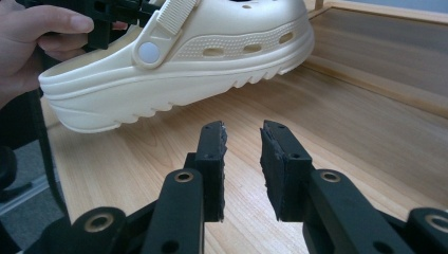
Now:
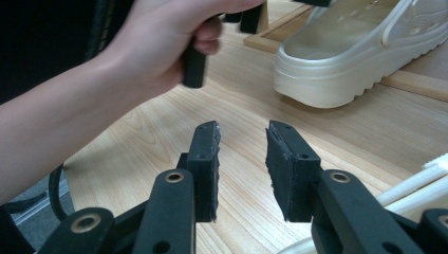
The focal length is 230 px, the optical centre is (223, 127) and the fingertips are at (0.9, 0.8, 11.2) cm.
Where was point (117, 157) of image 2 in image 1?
[116, 158]
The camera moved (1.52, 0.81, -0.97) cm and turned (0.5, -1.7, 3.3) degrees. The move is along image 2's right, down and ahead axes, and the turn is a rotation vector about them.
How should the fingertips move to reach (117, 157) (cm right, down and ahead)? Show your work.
Same point in image 1: (116, 158)
Lens distortion: small
Corrected for the turn = (116, 158) rotated by (-0.5, 1.7, -3.3) degrees = (126, 165)
Disparity in x = 126 - 117 = 9 px, too small to triangulate
Depth by eye ≈ 26.7 cm
Right of the camera = (x - centre x) × depth / focal length = (117 - 223) × 26.7 / 230 = -12.3 cm
Down from the camera = (y - centre y) × depth / focal length = (157 - 127) × 26.7 / 230 = 3.5 cm
From the fingertips = (right, down, depth) - fingertips = (-12.3, 3.5, 26.7) - (0.9, 0.8, 11.2) = (-13.2, 2.7, 15.5) cm
Between the fingers? no
